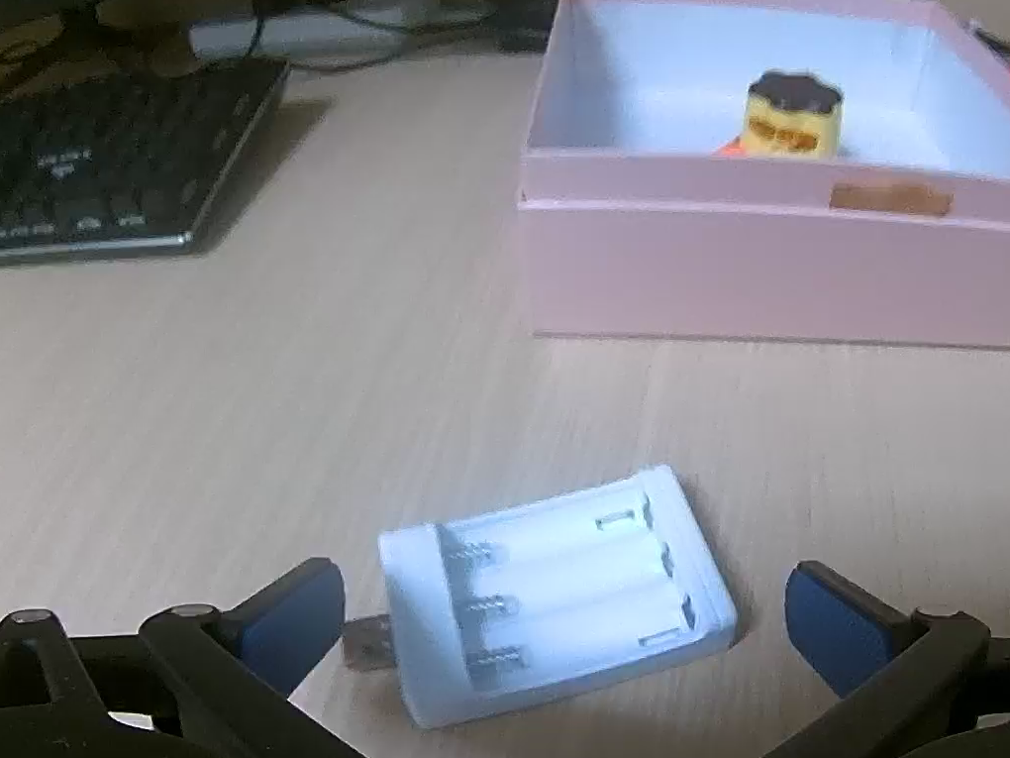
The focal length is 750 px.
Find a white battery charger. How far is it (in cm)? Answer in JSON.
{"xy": [560, 593], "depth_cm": 15.6}
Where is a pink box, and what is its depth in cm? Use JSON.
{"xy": [808, 261], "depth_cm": 21.3}
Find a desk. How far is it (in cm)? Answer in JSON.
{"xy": [164, 409], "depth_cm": 23.0}
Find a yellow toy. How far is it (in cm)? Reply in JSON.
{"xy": [793, 117], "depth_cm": 27.4}
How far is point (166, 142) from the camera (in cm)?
30.1
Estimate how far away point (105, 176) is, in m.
0.293
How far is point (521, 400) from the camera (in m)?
0.227
